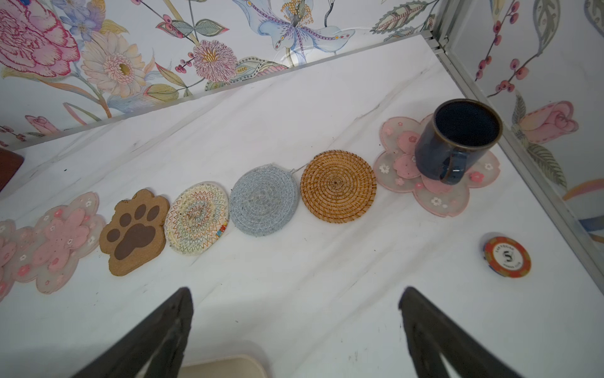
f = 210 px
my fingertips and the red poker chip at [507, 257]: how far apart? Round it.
It's 27 cm.
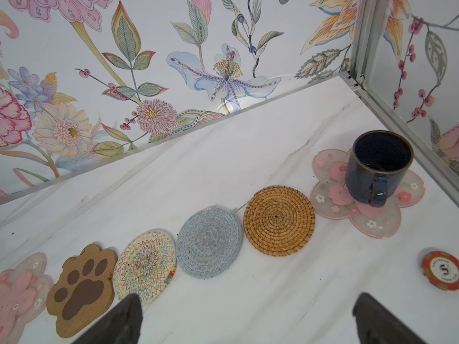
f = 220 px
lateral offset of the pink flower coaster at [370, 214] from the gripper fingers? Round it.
Estimate: 18 cm right.
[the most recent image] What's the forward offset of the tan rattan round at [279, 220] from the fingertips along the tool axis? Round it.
20 cm from the fingertips.
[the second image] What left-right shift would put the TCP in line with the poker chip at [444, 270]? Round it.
Around 23 cm right.
